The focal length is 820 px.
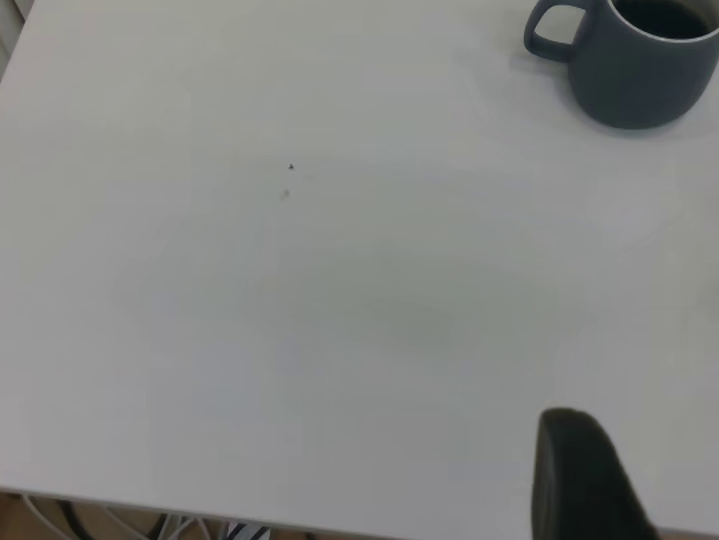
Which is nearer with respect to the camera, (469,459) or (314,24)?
(469,459)

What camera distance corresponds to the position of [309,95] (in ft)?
1.941

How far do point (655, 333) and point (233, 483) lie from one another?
0.270 m

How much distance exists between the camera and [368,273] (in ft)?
1.732

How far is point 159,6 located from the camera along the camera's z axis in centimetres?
63.2

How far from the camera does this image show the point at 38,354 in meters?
0.509

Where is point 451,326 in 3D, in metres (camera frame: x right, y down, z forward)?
(0.057, 0.036, 0.510)

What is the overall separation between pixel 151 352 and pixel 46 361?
6.4 centimetres

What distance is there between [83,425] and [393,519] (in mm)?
190

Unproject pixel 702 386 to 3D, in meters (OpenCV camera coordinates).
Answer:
(0.204, 0.070, 0.488)

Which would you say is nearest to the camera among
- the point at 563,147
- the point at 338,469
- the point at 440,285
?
the point at 338,469

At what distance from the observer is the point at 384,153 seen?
0.568m

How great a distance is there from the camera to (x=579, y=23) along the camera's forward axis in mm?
614

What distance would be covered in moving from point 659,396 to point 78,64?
1.515 feet

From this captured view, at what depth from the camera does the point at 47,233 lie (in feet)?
1.795

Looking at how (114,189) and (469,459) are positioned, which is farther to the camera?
(114,189)

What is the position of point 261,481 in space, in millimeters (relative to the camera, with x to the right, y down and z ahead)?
(-56, 122, 471)

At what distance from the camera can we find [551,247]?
0.532 m

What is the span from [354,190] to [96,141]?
0.185m

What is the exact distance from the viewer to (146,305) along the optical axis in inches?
20.54

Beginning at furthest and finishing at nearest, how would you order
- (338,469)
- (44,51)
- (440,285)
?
1. (44,51)
2. (440,285)
3. (338,469)

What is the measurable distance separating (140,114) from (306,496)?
29.7 cm

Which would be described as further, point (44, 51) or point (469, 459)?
point (44, 51)
